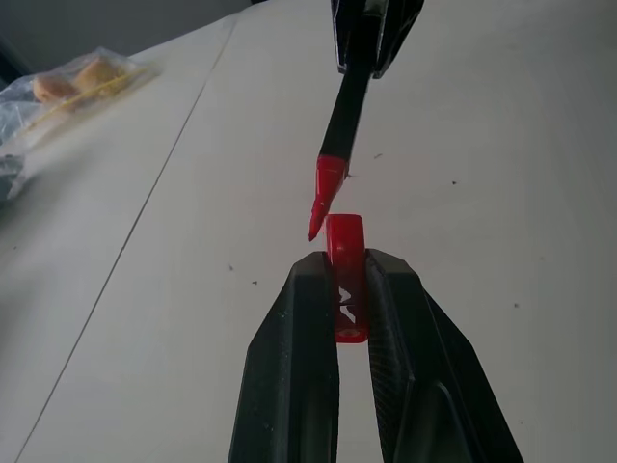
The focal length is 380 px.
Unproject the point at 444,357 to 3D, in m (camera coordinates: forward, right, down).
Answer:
(0.063, 0.023, 0.021)

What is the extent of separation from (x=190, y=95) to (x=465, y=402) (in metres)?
0.423

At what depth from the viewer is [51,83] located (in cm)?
46.1

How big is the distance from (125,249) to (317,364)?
0.237 metres

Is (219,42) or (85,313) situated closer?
(85,313)

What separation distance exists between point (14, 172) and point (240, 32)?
0.318 m

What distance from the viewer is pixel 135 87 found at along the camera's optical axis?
494 mm

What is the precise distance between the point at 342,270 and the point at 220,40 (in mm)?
515

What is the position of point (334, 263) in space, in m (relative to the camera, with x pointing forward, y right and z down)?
(0.095, 0.006, 0.008)

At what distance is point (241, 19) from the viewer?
0.542 metres

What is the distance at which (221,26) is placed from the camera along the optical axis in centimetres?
55.3

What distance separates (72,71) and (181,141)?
0.899ft

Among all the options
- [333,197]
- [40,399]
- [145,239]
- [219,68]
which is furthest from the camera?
[219,68]

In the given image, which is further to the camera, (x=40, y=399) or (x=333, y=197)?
(x=40, y=399)

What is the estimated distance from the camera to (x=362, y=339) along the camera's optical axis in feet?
0.301

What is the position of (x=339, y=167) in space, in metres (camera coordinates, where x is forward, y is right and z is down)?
(0.114, 0.009, -0.020)

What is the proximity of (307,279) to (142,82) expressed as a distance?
51.5 cm

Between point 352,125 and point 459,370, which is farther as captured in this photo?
point 352,125

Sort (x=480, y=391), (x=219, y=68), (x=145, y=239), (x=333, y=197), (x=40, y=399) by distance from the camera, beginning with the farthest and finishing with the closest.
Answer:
(x=219, y=68), (x=145, y=239), (x=40, y=399), (x=333, y=197), (x=480, y=391)

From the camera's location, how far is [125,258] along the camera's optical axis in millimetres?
255

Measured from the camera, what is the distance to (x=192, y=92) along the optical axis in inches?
16.41

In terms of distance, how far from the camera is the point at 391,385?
67 mm

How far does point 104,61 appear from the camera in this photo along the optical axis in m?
0.492
